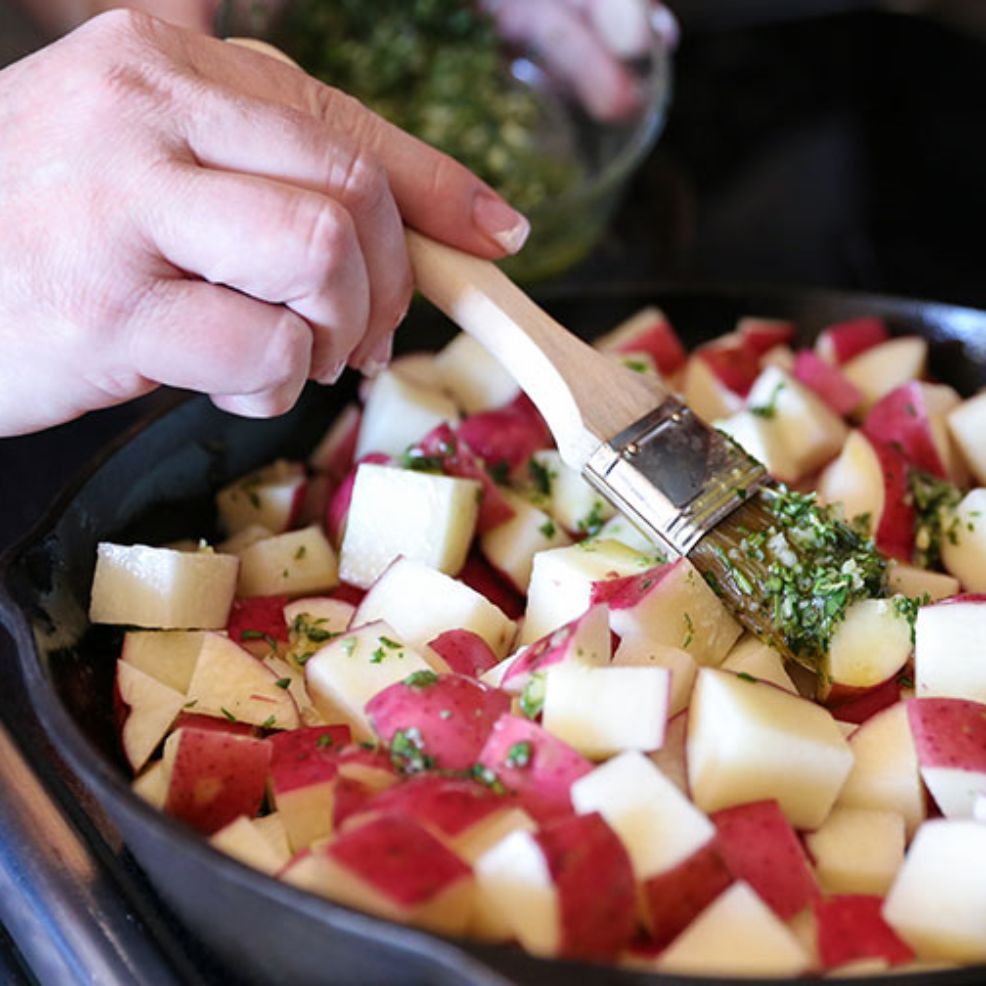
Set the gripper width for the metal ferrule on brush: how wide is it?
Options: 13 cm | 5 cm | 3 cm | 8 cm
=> 3 cm
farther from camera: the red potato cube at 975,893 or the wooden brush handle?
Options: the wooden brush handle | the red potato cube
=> the wooden brush handle
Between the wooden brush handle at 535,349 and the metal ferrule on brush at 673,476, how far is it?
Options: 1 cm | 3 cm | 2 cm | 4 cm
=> 4 cm
